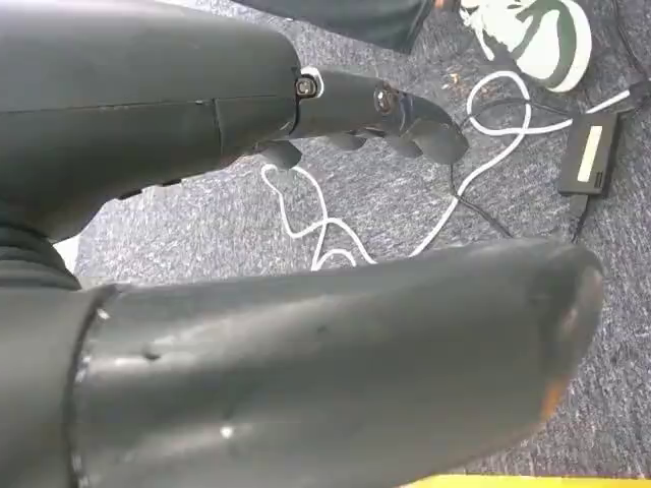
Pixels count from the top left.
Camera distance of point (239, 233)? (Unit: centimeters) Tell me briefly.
Measured from the camera, point (239, 233) is 96 centimeters away.
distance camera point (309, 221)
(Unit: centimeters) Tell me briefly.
In this image, the depth of point (309, 221) is roughly 83 centimeters.
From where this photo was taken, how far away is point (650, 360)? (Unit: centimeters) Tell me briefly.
Along the camera's viewing axis, point (650, 360) is 43 centimeters out.
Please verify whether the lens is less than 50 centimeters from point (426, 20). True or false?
false
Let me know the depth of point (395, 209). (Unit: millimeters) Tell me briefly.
From the lens, point (395, 209) is about 713 millimeters away.
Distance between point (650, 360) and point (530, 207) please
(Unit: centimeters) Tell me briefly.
The vector from point (650, 360) to point (530, 207) has a length of 23 centimeters.
